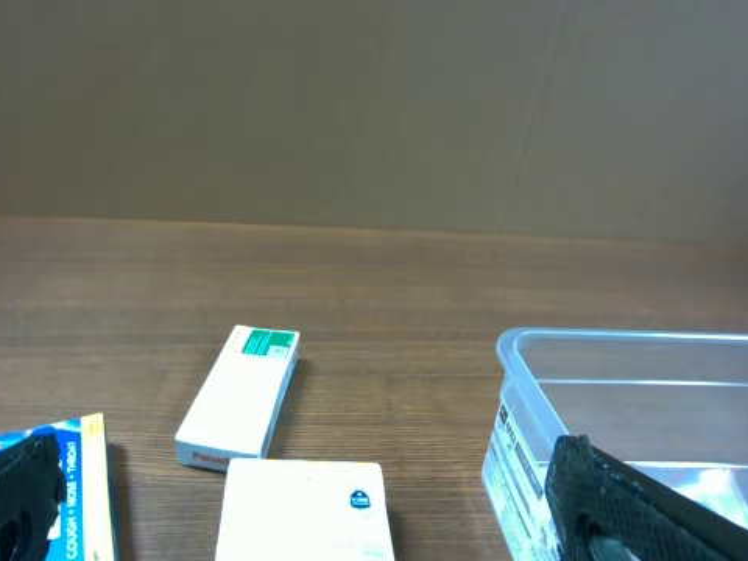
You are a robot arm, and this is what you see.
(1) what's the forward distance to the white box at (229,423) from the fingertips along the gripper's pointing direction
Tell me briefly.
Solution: Around 16.2 centimetres forward.
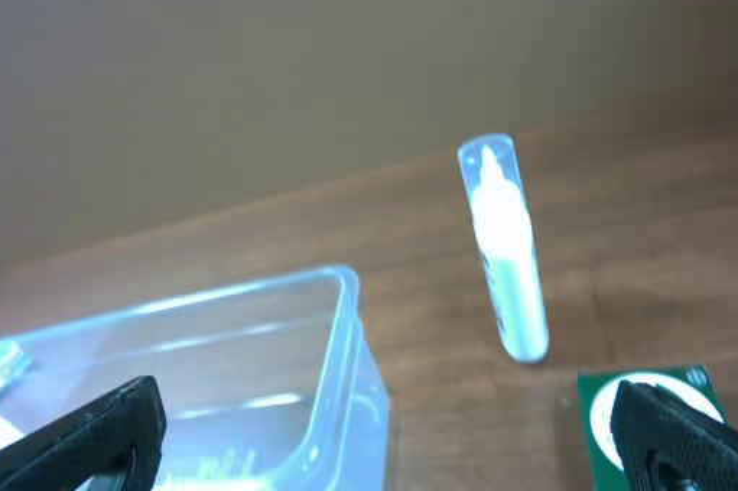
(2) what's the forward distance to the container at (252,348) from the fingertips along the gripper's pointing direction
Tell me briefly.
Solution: Around 17.7 centimetres forward.
